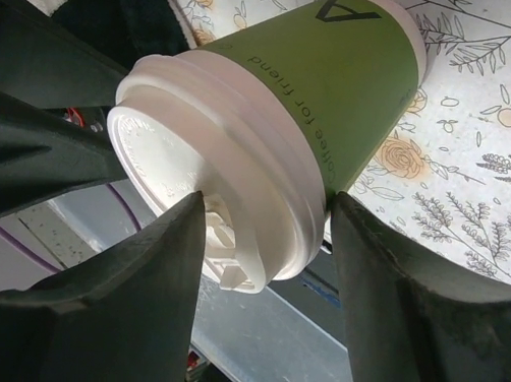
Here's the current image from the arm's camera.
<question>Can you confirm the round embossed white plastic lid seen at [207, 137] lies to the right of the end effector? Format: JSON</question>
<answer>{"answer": false}</answer>
